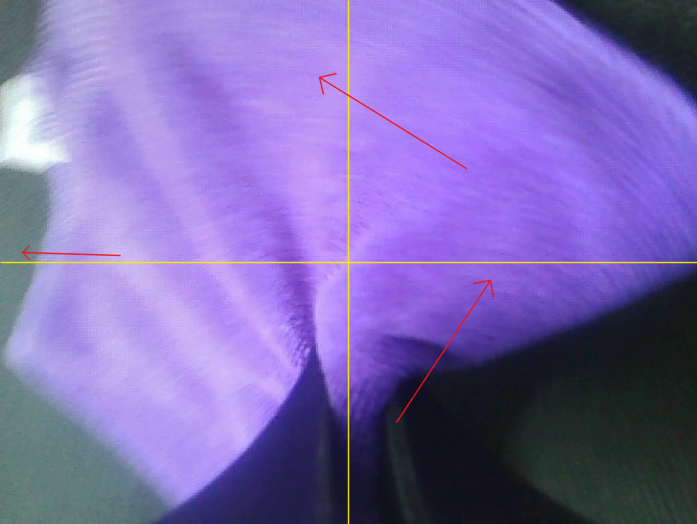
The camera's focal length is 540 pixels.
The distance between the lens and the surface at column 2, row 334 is 23.9 centimetres.
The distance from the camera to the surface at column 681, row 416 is 12.9 centimetres.
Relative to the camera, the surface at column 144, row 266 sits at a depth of 18.8 centimetres.
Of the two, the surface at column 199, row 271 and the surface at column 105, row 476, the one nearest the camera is the surface at column 199, row 271.
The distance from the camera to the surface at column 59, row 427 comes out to 23.8 centimetres.
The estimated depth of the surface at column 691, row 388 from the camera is 12.6 centimetres.
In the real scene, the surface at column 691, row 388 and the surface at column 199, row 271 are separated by 14.0 centimetres, point to point.
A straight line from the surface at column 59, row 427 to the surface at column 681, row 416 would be 23.3 centimetres long.
